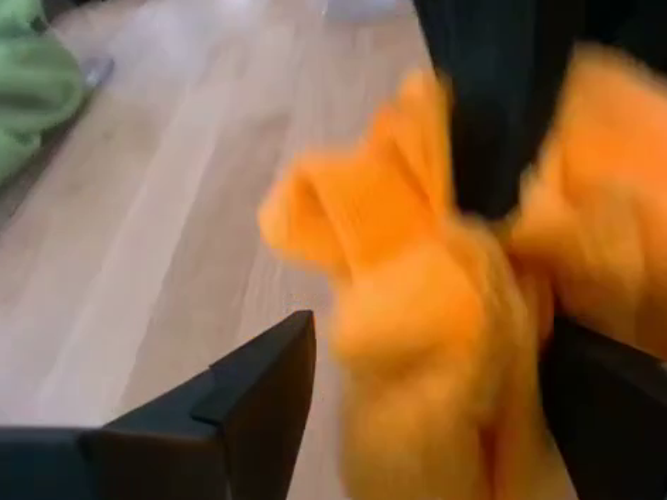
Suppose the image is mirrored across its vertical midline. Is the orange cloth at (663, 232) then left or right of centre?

Left

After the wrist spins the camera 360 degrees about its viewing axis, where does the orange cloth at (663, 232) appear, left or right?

Right

